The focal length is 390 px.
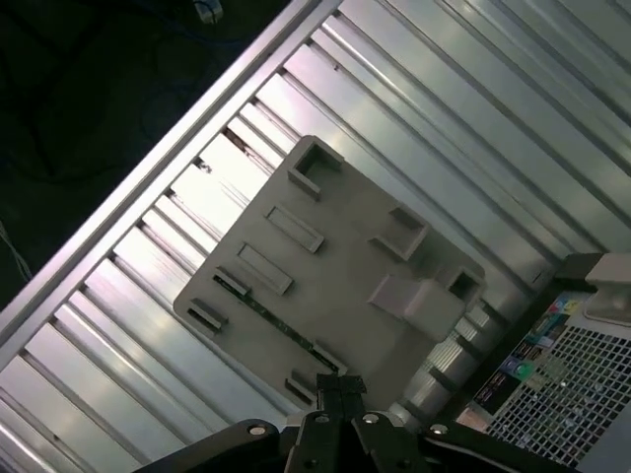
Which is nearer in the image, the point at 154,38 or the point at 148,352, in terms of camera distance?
the point at 148,352

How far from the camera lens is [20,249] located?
115.1 centimetres

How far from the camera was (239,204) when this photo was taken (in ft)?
1.208

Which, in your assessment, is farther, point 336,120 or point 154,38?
point 154,38

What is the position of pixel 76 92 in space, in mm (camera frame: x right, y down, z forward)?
(-715, -453, 1164)

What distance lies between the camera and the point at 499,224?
14.72 inches

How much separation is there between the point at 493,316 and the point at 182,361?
296 millimetres

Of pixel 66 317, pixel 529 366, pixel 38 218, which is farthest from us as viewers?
pixel 38 218

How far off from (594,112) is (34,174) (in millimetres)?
1361

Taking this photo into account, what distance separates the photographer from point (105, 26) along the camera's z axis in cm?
117.0

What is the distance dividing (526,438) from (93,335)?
36.9cm

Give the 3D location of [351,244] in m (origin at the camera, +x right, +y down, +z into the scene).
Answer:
(0.035, 0.002, 0.361)

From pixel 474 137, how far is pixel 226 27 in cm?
107.3

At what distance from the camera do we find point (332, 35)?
0.378 m

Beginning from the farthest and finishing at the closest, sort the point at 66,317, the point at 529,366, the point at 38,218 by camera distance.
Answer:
the point at 38,218 > the point at 66,317 > the point at 529,366

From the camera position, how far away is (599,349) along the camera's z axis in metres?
0.272

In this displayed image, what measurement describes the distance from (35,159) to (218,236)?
1115mm

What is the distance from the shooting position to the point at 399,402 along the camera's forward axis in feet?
1.198

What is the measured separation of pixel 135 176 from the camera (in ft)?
1.194

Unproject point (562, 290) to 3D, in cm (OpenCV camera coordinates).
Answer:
(22.7, 4.4, 35.3)

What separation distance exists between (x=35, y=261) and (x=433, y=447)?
53.20 inches

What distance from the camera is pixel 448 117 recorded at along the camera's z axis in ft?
1.237
